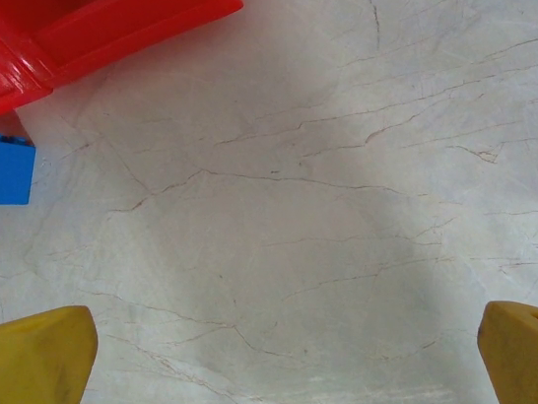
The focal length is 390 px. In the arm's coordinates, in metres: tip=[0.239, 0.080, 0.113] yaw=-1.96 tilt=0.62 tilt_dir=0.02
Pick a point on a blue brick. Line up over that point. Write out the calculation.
Blue brick: at (1, 159)
Where the gripper would land: (342, 270)
Offset right in the picture ≈ -0.202 m
Offset up in the picture ≈ 0.064 m
Picture right, in the arm's axes = (cos(yaw), sin(yaw)) = (cos(-1.96), sin(-1.96)) = (-0.379, -0.925)
Picture up, in the arm's axes = (-sin(yaw), cos(yaw)) = (0.925, -0.379)
Move = offset right × picture right + offset up × picture up = -0.202 × (-0.379, -0.925) + 0.064 × (0.925, -0.379) = (0.136, 0.163) m
New position = tip + move = (0.239, 0.080) + (0.136, 0.163) = (0.375, 0.243) m
Distance to move = √(0.136² + 0.163²) = 0.212 m
Lined up before moving (within 0.02 m)? 0.212 ≥ 0.02, so no
